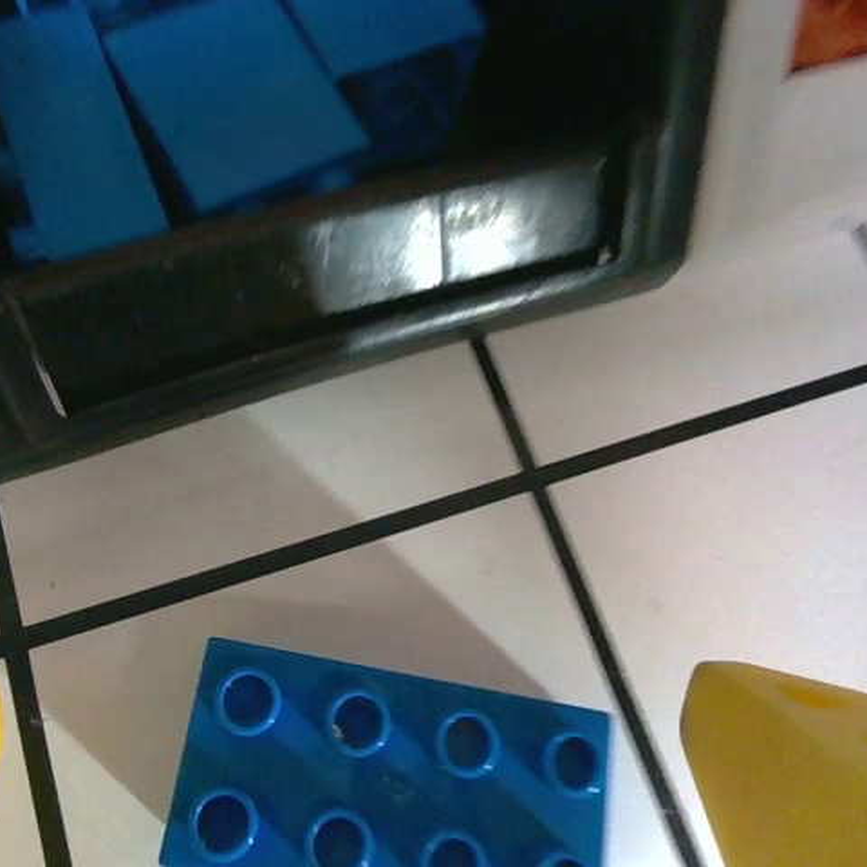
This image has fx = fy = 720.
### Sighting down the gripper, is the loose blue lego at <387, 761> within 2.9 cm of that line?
Yes

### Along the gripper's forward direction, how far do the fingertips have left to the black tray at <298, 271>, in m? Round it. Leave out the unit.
0.03

